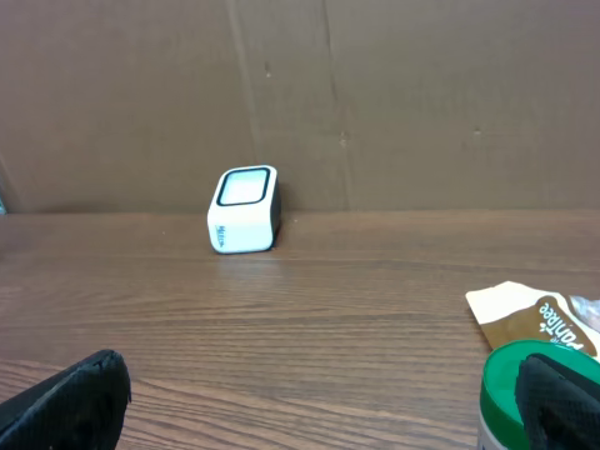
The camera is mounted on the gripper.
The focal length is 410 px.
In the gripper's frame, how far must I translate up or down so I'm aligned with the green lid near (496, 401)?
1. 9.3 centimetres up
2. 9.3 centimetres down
2. 9.3 centimetres down
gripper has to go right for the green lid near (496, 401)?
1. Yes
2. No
1. Yes
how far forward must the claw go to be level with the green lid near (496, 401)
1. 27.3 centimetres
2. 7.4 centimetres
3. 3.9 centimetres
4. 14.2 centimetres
2. 7.4 centimetres
